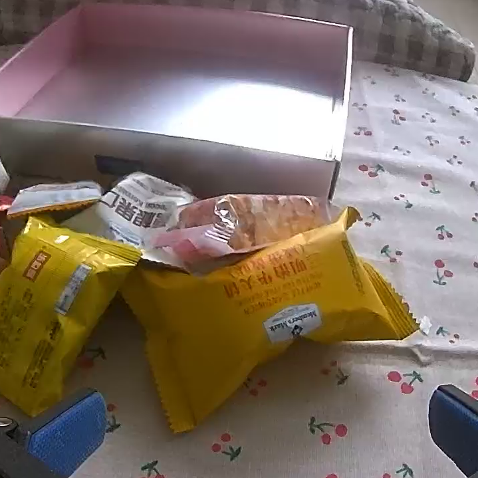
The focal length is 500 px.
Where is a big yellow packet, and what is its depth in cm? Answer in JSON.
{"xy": [209, 328], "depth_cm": 20.0}
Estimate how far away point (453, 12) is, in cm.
144.1
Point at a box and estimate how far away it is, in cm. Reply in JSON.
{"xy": [213, 102], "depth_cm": 36.1}
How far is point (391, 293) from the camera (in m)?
0.228
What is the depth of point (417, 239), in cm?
28.8
